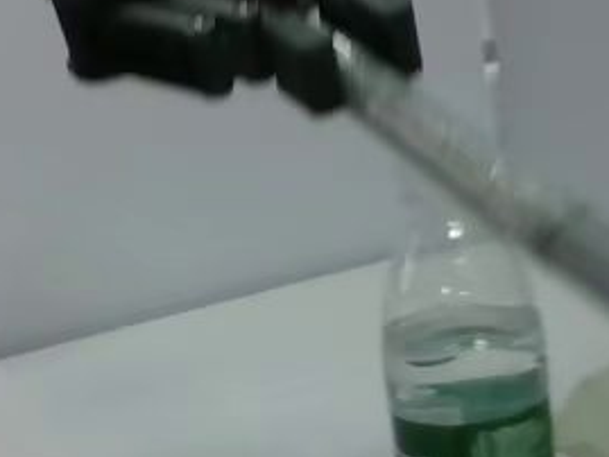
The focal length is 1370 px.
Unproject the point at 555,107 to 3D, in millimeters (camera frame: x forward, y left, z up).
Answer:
(980, -180, 87)

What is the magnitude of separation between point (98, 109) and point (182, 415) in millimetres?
248

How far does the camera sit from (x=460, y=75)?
102.5cm

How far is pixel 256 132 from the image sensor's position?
962 millimetres

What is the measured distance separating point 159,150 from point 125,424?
24.2cm

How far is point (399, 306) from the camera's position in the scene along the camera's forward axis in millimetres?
489

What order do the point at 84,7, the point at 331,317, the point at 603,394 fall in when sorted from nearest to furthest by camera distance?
1. the point at 84,7
2. the point at 603,394
3. the point at 331,317

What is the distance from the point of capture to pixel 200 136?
945 mm

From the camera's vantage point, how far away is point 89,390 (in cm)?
81.6

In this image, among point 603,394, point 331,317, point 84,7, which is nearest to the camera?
point 84,7

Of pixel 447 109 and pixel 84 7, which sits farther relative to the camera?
pixel 447 109

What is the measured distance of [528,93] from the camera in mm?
1005

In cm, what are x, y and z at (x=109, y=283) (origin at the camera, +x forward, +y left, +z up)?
(93.5, 13.2, -3.8)

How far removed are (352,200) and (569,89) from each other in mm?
175

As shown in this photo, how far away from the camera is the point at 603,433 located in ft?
1.84

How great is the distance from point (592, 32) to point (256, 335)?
0.30 meters

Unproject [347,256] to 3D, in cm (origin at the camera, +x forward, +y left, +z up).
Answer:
(100.8, -3.2, -2.1)

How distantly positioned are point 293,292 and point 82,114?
0.19 m

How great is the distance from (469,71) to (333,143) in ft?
0.41

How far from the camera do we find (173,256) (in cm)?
95.1

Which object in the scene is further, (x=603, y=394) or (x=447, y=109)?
(x=447, y=109)

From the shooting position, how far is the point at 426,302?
48.2 centimetres

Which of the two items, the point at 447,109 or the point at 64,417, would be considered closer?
the point at 64,417
